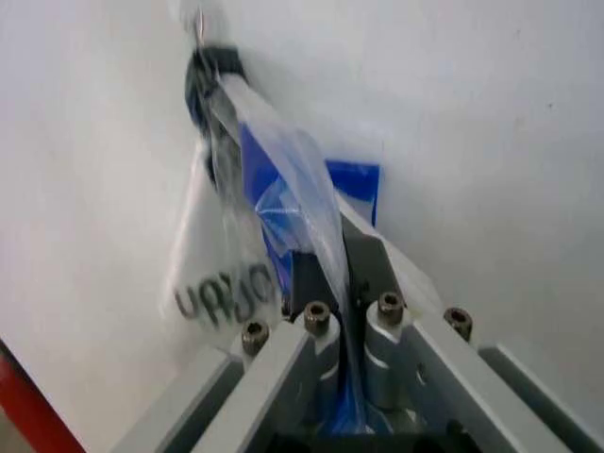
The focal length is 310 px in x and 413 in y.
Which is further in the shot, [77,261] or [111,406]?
[111,406]

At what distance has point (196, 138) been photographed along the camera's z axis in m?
0.326

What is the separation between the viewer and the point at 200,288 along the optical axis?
13.28 inches

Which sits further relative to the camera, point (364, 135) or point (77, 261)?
point (77, 261)

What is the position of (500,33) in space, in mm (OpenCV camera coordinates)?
(141, -104, 213)

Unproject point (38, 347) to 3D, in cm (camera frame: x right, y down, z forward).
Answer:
(-56.3, 19.0, 65.1)

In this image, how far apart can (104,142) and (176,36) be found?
0.156m

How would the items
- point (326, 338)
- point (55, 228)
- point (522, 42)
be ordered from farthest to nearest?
point (55, 228) > point (522, 42) > point (326, 338)

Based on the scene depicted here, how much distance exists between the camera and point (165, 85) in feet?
1.029

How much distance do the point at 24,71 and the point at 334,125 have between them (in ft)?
1.272

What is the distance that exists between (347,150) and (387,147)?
0.035 m

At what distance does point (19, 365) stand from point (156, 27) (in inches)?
32.01

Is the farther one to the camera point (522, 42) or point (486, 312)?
point (486, 312)

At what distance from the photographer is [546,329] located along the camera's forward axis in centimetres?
27.8

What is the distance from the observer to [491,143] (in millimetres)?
239

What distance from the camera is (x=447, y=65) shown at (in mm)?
230

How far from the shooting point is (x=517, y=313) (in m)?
0.281

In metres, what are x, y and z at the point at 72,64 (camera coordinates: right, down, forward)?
(-0.258, -0.141, 0.343)

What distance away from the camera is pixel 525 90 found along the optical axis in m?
0.220

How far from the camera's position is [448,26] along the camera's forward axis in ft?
0.725

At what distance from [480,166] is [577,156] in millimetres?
63

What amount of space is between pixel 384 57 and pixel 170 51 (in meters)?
0.204

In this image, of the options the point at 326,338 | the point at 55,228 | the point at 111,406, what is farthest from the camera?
the point at 111,406
